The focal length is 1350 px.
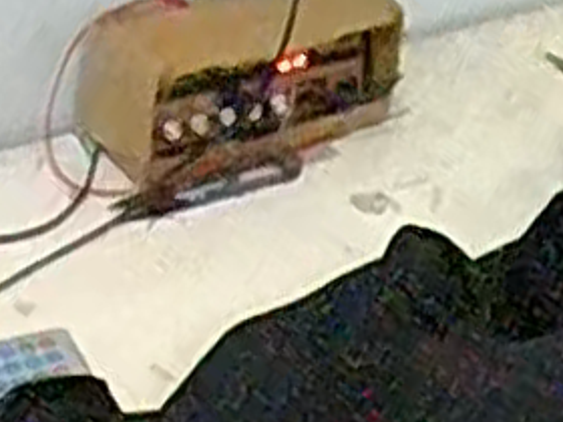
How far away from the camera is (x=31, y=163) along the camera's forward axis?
0.76 m

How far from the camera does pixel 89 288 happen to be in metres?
0.68

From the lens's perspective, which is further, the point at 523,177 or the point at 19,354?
the point at 523,177

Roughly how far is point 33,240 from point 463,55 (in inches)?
14.05

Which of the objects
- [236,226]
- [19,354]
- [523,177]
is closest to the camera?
[19,354]

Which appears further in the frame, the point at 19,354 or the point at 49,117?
the point at 49,117

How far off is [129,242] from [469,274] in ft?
0.60

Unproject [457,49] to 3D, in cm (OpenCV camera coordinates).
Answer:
(12.0, -11.0, 92.5)

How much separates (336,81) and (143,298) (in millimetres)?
211

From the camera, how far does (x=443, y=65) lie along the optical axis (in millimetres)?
903

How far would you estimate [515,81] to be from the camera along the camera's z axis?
0.91 m

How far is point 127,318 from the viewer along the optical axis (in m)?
0.66

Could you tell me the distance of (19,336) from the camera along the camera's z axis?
63.7cm

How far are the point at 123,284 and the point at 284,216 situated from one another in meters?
0.10

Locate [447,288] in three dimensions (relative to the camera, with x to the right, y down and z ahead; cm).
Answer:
(7.6, 3.6, 62.1)

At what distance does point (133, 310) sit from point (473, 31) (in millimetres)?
399

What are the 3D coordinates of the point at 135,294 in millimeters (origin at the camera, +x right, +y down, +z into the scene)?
(-72, 41, 671)

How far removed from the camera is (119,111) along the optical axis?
792 millimetres

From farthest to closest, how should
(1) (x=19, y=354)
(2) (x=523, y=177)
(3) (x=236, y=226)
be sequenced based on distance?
(2) (x=523, y=177)
(3) (x=236, y=226)
(1) (x=19, y=354)

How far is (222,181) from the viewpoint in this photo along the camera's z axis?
755 millimetres

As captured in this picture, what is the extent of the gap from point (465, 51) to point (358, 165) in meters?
0.18

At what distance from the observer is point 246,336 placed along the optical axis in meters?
0.61
